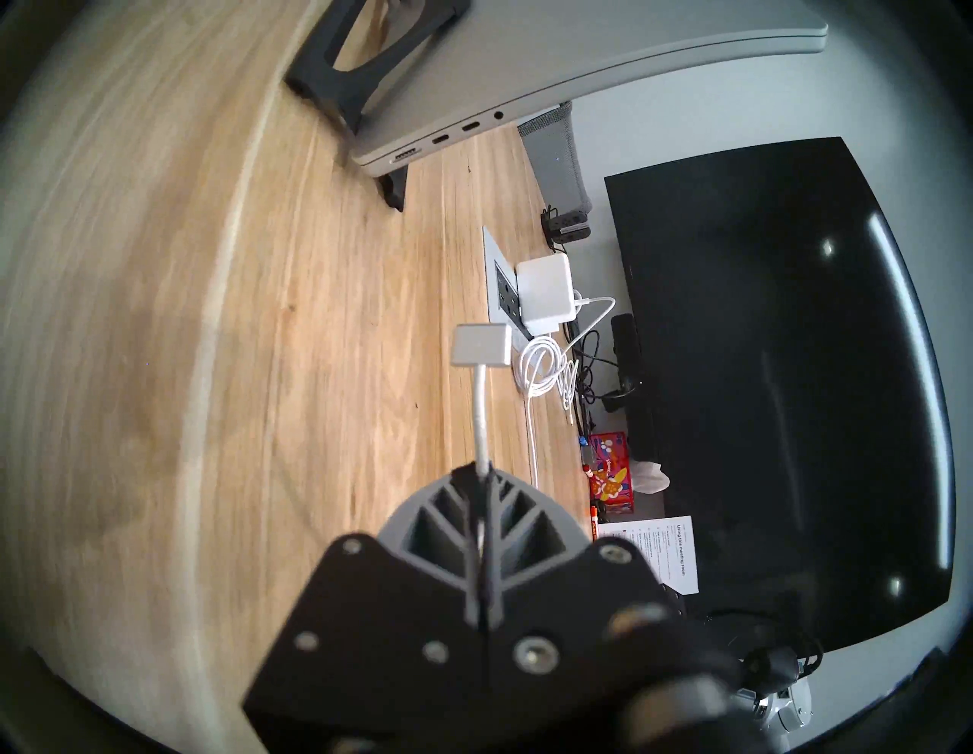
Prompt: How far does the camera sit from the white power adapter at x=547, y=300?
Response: About 19.5 inches

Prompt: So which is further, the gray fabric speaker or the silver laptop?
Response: The gray fabric speaker

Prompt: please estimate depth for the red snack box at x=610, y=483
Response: About 41.9 inches

